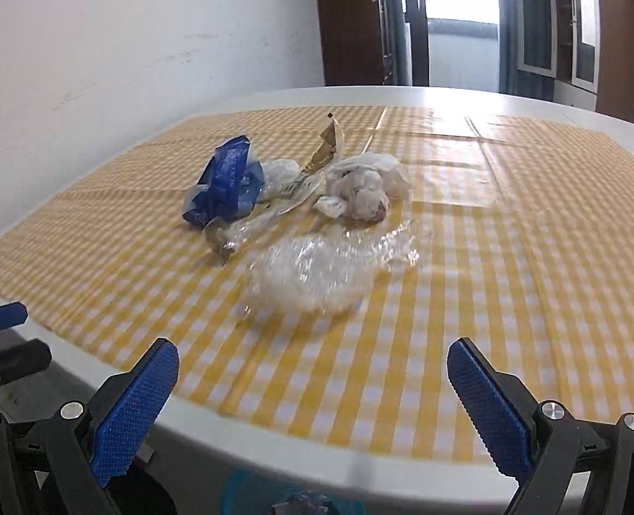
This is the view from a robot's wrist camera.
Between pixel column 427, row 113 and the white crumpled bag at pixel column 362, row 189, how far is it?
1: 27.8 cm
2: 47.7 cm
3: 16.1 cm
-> 2: 47.7 cm
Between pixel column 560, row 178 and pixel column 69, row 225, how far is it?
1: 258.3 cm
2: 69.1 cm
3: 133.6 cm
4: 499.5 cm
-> 2: 69.1 cm
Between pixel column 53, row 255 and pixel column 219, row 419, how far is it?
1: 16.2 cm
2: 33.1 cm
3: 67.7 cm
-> 2: 33.1 cm
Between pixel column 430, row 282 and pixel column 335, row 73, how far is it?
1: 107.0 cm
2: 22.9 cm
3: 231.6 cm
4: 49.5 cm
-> 3: 231.6 cm
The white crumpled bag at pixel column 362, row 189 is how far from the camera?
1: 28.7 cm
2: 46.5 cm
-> 1: 28.7 cm
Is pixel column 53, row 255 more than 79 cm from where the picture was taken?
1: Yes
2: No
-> 2: No
